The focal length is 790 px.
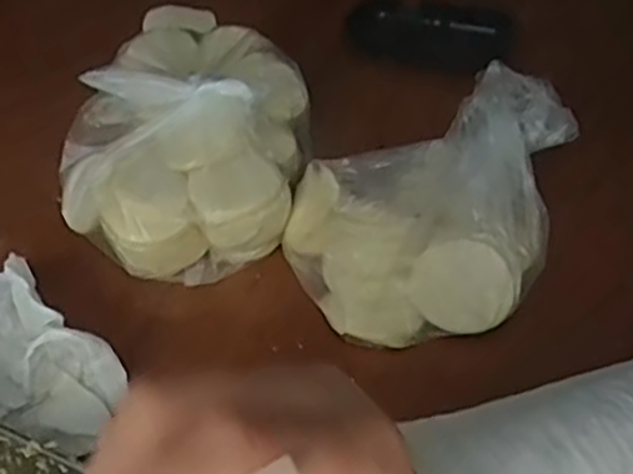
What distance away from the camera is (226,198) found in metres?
0.396

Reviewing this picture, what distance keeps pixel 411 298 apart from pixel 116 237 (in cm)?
15.5

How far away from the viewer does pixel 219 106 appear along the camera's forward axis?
431 millimetres

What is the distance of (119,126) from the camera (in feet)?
1.470

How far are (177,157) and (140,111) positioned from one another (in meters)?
0.042

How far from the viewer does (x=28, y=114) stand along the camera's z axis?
54.5 centimetres

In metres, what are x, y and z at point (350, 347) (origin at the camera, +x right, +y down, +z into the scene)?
(0.016, 0.053, 0.377)

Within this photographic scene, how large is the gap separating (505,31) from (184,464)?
45.7 cm

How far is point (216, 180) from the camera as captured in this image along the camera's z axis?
1.320ft

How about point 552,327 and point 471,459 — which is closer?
point 471,459

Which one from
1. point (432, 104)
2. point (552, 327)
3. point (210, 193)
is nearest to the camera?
point (210, 193)

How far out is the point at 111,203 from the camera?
40.9 centimetres

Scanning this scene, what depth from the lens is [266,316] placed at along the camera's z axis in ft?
1.333

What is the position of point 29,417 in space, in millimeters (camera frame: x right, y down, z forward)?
(-129, 81, 353)

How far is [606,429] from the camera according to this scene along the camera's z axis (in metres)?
0.265

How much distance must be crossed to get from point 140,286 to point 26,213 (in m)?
0.105

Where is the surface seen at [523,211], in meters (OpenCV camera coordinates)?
(0.101, -0.012, 0.384)

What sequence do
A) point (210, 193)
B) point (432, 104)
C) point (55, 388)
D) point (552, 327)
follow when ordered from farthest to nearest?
point (432, 104) > point (552, 327) > point (210, 193) > point (55, 388)

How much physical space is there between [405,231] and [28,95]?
0.321 metres

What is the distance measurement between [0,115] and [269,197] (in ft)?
0.839

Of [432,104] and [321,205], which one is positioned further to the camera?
[432,104]

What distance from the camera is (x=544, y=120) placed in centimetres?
41.7
